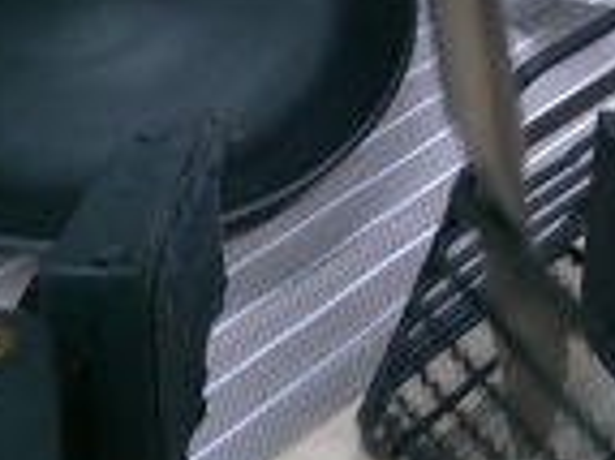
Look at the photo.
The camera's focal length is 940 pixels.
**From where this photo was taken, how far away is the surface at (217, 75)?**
304 mm

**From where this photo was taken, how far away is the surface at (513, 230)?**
137 mm

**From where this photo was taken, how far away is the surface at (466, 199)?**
143 mm

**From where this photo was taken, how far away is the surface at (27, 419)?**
64 mm

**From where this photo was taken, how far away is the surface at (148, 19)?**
314 mm

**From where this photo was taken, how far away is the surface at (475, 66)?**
113 mm

